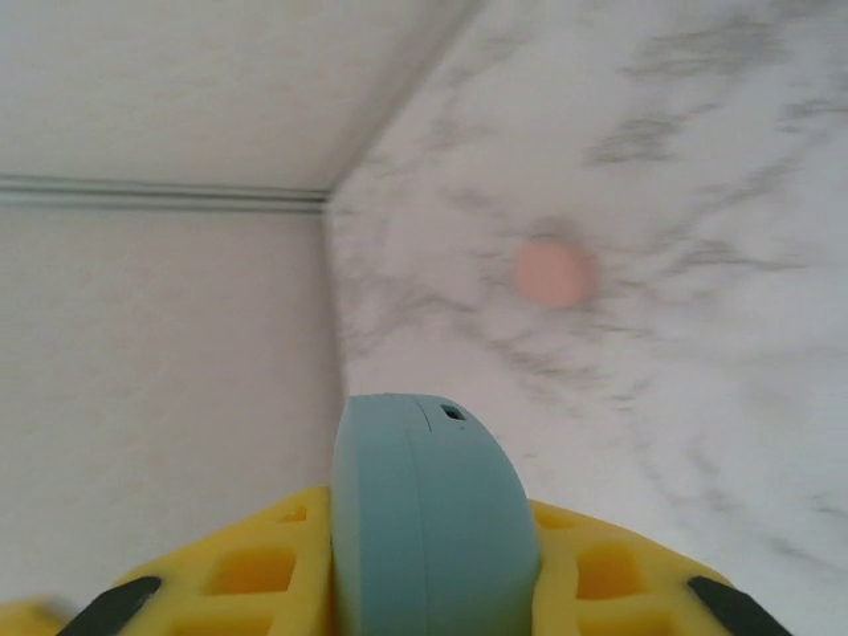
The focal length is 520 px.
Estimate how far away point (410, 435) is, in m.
0.076
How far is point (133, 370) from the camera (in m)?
0.733
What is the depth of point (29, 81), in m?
0.484
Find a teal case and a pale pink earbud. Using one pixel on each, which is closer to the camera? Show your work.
Teal case: at (433, 530), depth ≈ 6.4 cm
Pale pink earbud: at (554, 272), depth ≈ 32.2 cm
Compare the depths: 6.4 < 32.2
Closer to the camera: teal case
